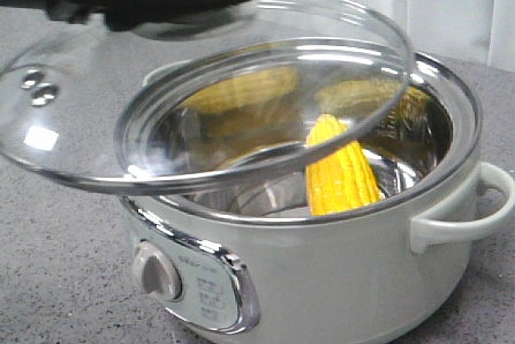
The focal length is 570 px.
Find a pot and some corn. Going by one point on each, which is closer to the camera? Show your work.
Pot: at (269, 279), depth: about 30.9 cm
Corn: at (340, 181), depth: about 38.4 cm
Depths: 30.9 < 38.4
Closer to the camera: pot
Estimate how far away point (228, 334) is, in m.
0.339
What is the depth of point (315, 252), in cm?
29.9
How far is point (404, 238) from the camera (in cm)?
31.2
